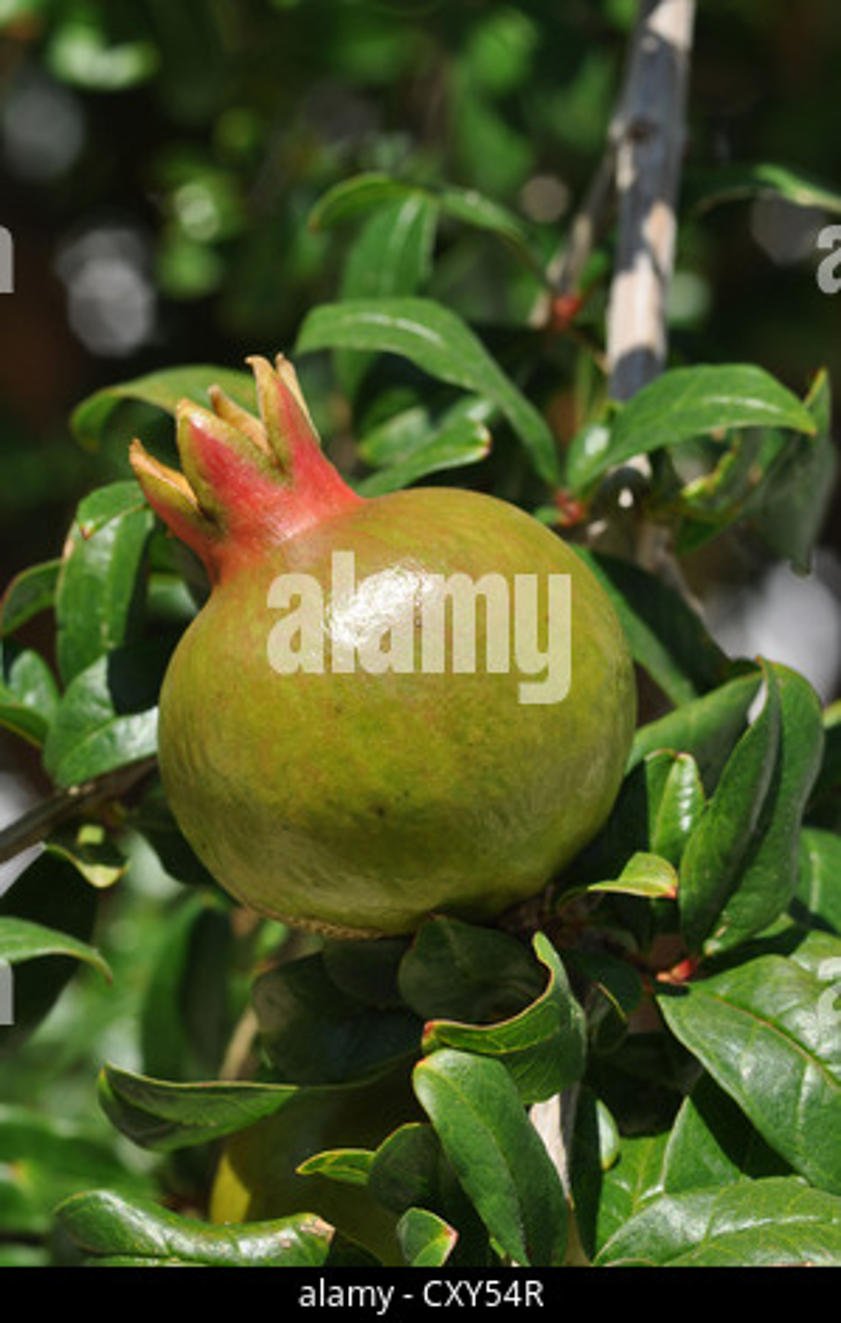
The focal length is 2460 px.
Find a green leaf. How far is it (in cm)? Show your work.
Location: (187, 1237)
Edge pixels: (60, 1223), (330, 1248)
Span in the image = √((330 − 60)² + (1248 − 1223)²) = 271 px
Real span ≈ 4.2 cm
Depth = focal length × real span ÷ span in the image = 2460 × 4.2 ÷ 271 = 38.1 cm
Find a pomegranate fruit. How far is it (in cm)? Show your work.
Location: (375, 685)
Edge pixels: (184, 403), (527, 893)
Span in the image = √((527 − 184)² + (893 − 403)²) = 598 px
Real span ≈ 9.0 cm
Depth = focal length × real span ÷ span in the image = 2460 × 9.0 ÷ 598 = 37.0 cm
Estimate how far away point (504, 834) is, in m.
0.372
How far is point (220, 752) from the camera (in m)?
0.367
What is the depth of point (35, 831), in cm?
45.1
